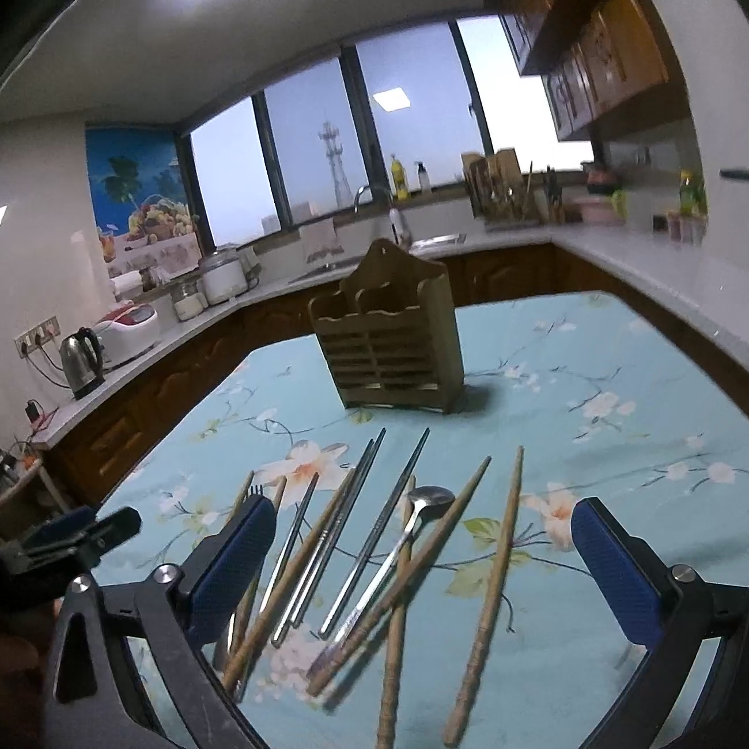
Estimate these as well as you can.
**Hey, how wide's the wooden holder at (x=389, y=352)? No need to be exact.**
16 cm or so.

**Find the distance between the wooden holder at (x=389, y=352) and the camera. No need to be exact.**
It's 37 cm away.

